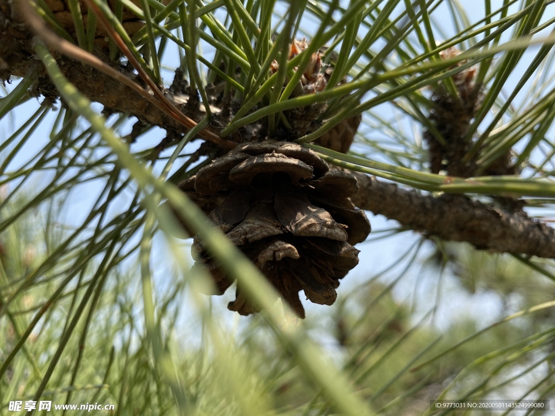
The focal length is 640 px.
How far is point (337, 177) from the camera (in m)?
0.17
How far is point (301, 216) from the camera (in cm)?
16.2
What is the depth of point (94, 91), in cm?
17.2
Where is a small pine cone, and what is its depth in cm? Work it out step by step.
Position in the image: (283, 220)
Endpoints: (216, 160), (343, 276)
Apparent size = sqrt((343 - 216)^2 + (276 - 160)^2) = 172 px
Real size ≈ 4.5 cm
Depth = focal length * real size / apparent size = 640 * 4.5 / 172 = 16.7 cm
